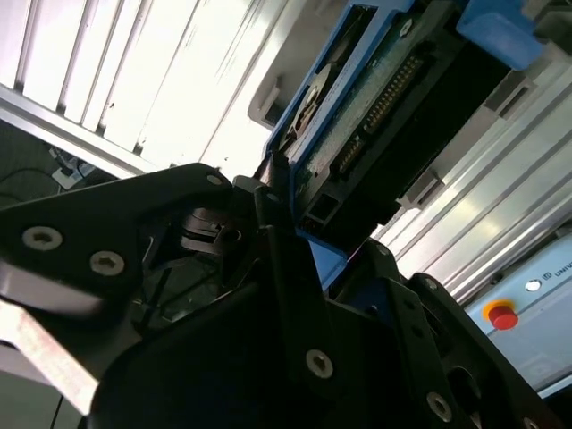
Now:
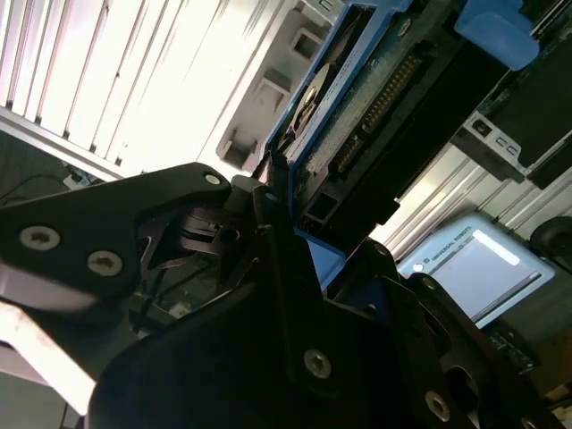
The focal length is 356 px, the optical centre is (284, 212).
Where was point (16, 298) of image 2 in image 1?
on the gripper
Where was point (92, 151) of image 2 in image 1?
[61, 113]
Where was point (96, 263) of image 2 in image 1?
on the gripper
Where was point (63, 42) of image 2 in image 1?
out of view
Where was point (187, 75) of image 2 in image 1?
out of view
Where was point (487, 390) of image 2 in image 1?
on the gripper
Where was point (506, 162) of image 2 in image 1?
out of view
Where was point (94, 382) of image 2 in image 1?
on the gripper
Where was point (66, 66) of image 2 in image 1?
out of view
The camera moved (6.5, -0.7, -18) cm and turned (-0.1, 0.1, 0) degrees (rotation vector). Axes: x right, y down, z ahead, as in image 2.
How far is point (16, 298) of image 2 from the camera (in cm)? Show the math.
Same point in image 1: it moves with the camera, so can't triangulate
Depth ≈ 6.2 cm
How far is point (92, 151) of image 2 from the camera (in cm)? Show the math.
Same point in image 1: (61, 113)
Lens distortion: small
Without the rotation = (61, 113) rotated by (0.1, -0.1, 0) degrees = (60, 112)
Shift in y = 112 - 151 = -39 px
Pixels from centre = 112 - 212 = -100 px
Depth = (focal length * move down - pixels from centre * move ahead) / shift = (356 * (-0.7) - (-100) * (-18)) / (-39) = (-249.2 - 1800) / (-39) = -2049.2 / (-39) = 52.5 cm
